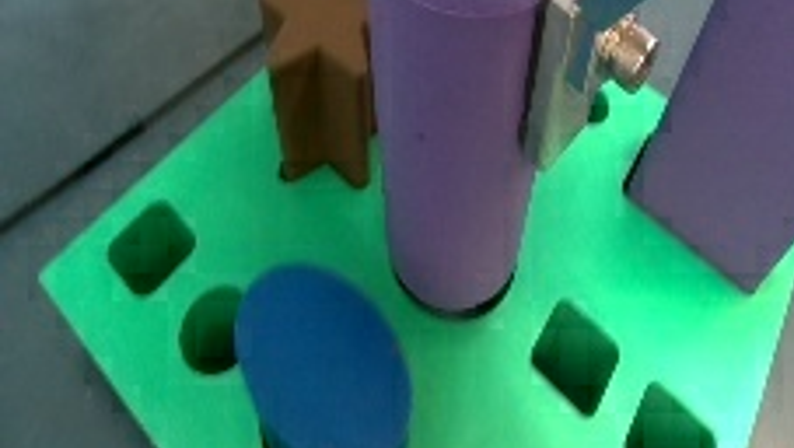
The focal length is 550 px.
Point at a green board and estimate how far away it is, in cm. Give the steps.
Pixel: (582, 439)
Edges: (83, 336), (772, 361)
Apparent size = √((772 - 83)² + (361 - 336)²) = 689 px
Physical size ≈ 25.5 cm
Distance = focal length · physical size / apparent size = 550 · 25.5 / 689 = 20.4 cm
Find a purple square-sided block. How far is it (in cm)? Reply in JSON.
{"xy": [785, 92], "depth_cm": 17.6}
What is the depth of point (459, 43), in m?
0.12
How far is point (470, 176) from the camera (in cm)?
15.4
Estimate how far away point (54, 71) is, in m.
0.27
